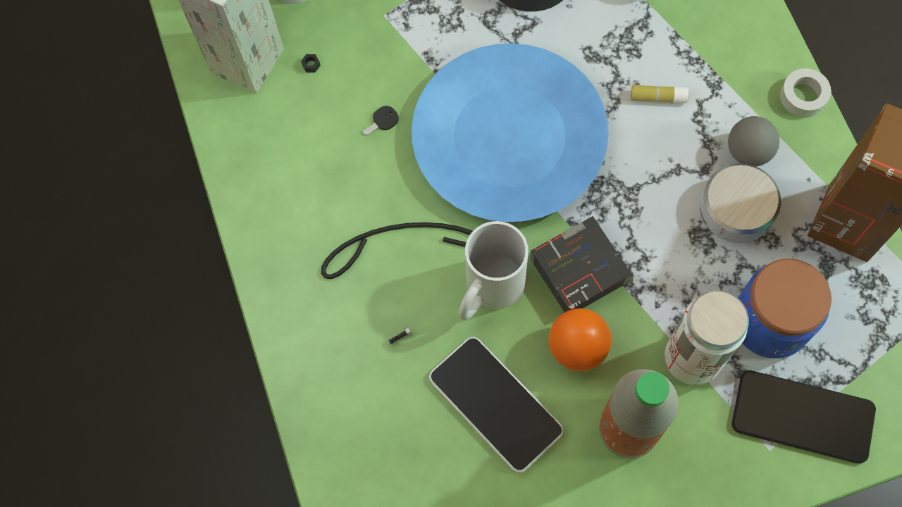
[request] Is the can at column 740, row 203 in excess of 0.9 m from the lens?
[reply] Yep.
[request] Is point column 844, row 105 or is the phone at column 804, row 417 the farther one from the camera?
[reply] point column 844, row 105
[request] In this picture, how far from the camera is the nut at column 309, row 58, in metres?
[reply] 1.42
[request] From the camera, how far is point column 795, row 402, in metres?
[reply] 1.26
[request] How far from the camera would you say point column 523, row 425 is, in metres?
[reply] 1.26
